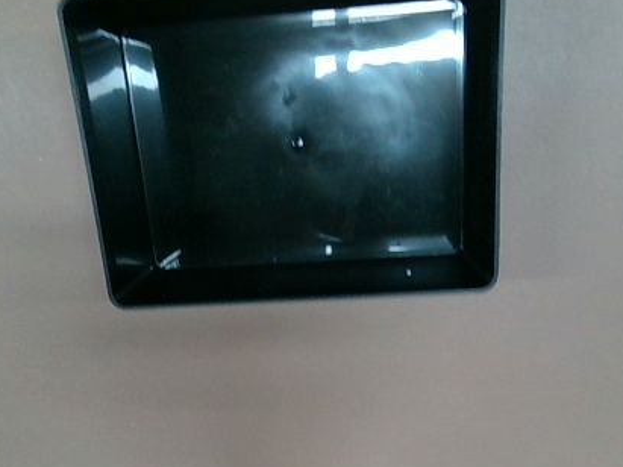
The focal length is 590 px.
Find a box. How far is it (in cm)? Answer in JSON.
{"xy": [126, 184], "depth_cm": 53.2}
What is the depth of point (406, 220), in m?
0.561
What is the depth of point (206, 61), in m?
0.528
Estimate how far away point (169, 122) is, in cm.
54.7
